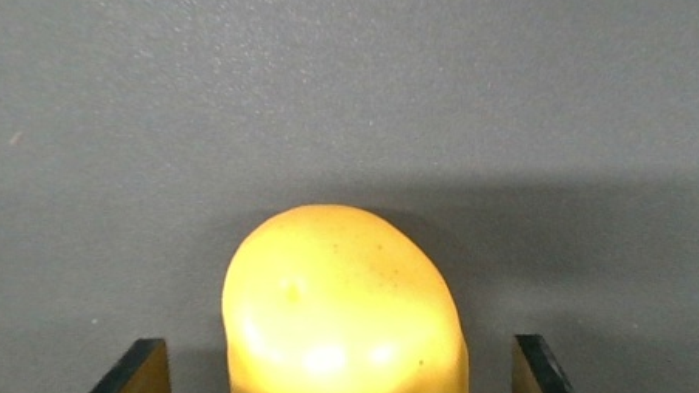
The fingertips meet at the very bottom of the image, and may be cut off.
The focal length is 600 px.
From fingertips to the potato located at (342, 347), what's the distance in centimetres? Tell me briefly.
Approximately 3.1 cm.
